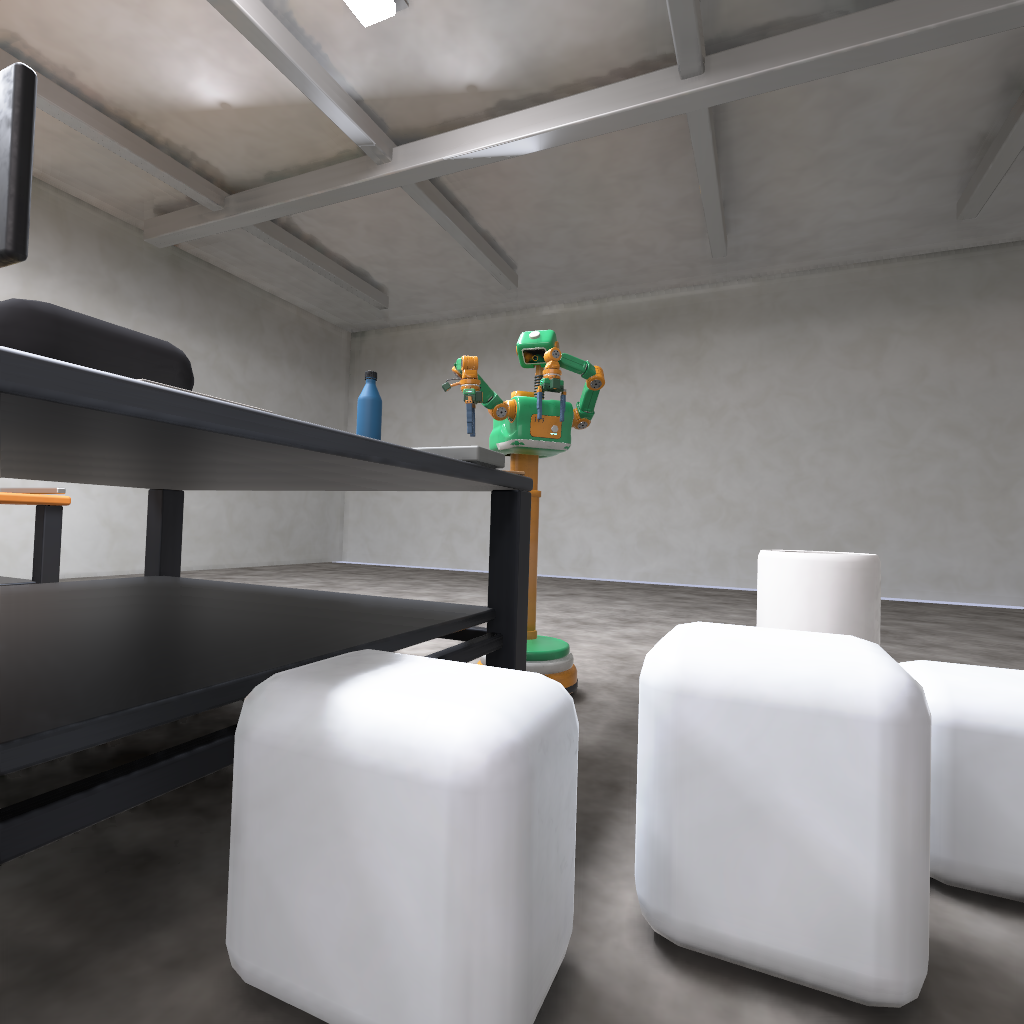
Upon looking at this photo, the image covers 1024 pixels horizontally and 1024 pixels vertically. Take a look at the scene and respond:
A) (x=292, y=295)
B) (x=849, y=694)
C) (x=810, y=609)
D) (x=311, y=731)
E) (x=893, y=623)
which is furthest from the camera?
(x=292, y=295)

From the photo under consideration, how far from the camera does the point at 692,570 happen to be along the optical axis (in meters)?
7.393

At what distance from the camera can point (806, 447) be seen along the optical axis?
6.910 meters

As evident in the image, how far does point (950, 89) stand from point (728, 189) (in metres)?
1.705

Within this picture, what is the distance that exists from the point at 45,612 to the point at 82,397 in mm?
1249

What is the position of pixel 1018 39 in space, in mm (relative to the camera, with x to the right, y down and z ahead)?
(3307, -3085, 3695)

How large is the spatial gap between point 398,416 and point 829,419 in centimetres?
626.0

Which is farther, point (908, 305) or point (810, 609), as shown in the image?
point (908, 305)

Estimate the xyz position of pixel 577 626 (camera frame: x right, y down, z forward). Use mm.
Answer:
(455, 795, 3928)

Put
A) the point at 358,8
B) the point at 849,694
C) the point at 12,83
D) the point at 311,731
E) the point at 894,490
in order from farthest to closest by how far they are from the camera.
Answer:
the point at 894,490 → the point at 358,8 → the point at 12,83 → the point at 849,694 → the point at 311,731

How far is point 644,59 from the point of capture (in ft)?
12.939

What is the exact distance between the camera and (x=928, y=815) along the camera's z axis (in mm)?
782

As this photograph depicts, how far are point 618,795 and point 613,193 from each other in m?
5.644

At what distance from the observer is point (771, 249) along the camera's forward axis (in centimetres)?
650.9

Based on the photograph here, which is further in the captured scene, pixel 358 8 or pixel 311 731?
pixel 358 8

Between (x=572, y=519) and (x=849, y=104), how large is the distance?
523.9cm

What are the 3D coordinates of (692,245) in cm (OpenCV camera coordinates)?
(206.5, -304.9, 647.5)

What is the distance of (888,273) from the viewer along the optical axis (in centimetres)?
663.2

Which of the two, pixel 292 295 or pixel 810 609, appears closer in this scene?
pixel 810 609

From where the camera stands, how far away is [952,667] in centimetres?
122.7

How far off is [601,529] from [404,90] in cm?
539.9

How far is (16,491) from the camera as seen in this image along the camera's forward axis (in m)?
3.626

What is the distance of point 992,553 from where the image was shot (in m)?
6.144
